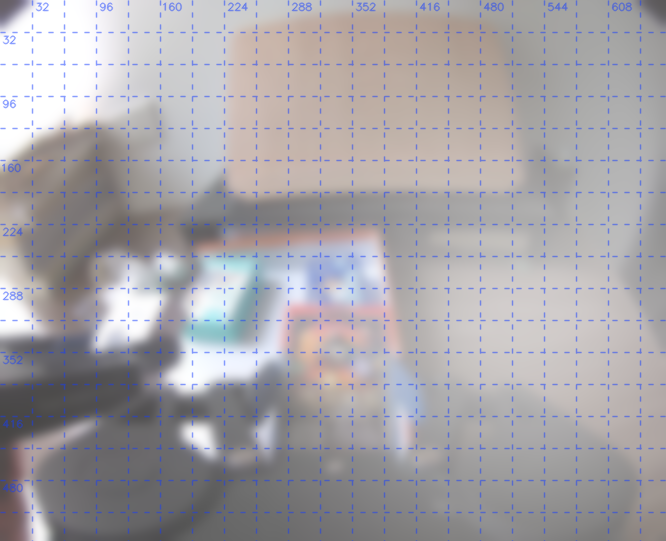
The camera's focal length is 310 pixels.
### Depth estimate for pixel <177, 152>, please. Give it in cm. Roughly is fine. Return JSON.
{"value_cm": 52}

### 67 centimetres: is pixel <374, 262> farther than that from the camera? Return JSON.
{"value": false}

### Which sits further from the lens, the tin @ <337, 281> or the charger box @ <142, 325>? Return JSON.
{"value": "tin"}

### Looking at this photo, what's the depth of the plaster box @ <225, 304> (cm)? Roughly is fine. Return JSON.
{"value_cm": 30}

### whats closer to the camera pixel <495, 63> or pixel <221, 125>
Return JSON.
{"value": "pixel <495, 63>"}

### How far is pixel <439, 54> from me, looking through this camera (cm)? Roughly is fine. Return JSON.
{"value_cm": 30}

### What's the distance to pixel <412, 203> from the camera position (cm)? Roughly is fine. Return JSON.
{"value_cm": 34}

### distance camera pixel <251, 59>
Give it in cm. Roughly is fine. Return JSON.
{"value_cm": 33}

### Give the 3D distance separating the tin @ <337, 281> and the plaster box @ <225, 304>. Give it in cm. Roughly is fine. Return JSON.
{"value_cm": 12}

